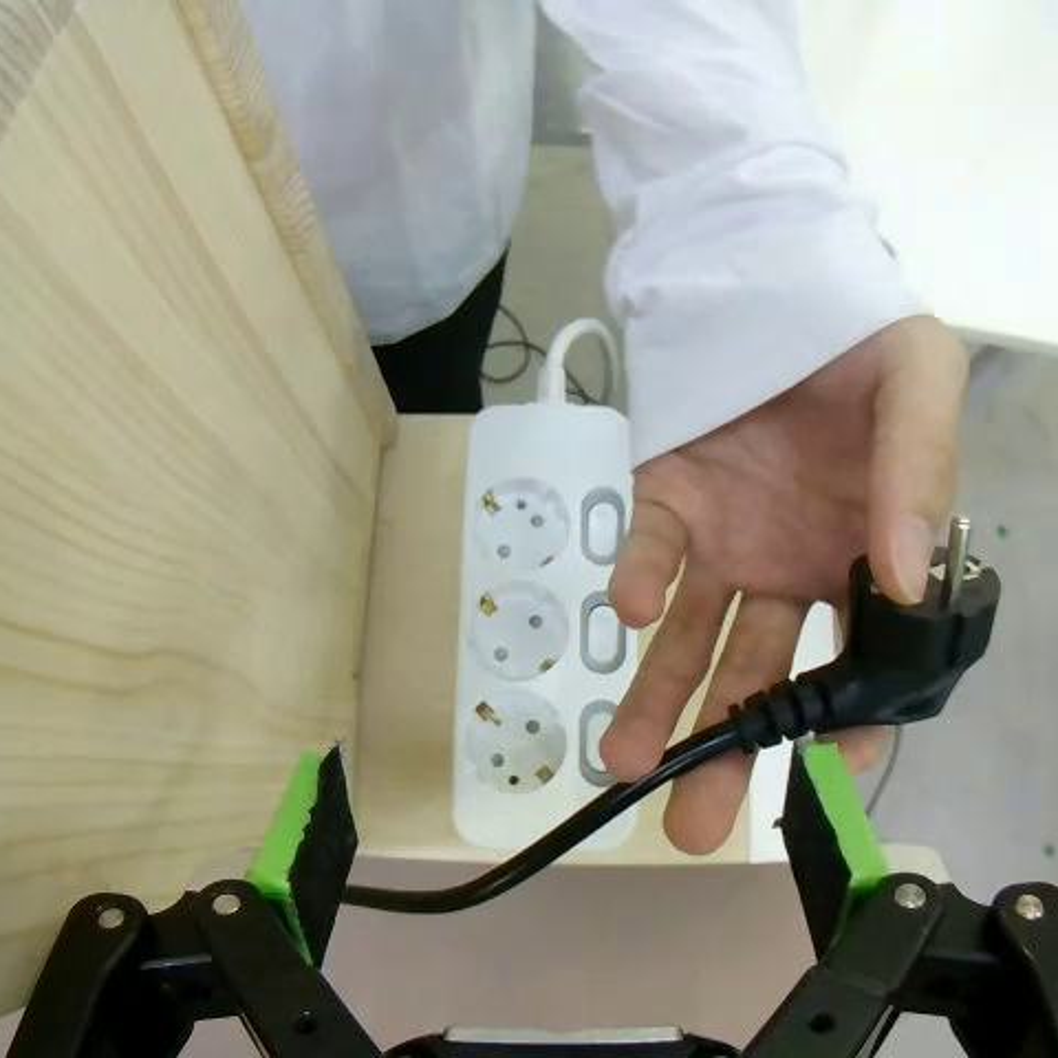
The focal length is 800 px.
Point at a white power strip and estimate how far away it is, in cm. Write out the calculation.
Position in the image: (543, 644)
Endpoints: (459, 622), (626, 629)
Apparent size = √((626 - 459)² + (629 - 622)²) = 167 px
Physical size ≈ 6.4 cm
Depth = focal length · physical size / apparent size = 800 · 6.4 / 167 = 30.7 cm
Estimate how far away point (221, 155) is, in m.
0.156
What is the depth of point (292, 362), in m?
0.224
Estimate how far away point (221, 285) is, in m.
0.169
